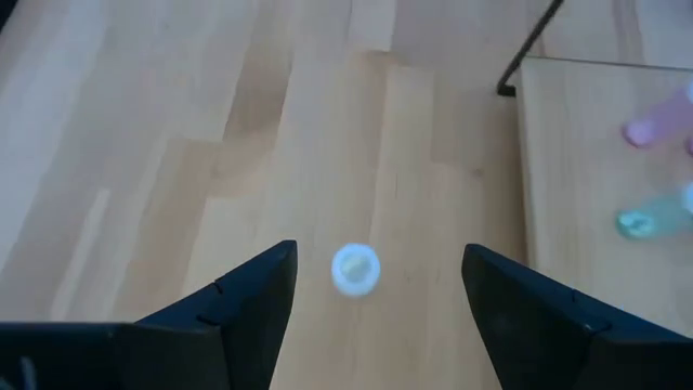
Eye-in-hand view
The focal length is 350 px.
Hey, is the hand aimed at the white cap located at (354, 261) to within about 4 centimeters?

Nope.

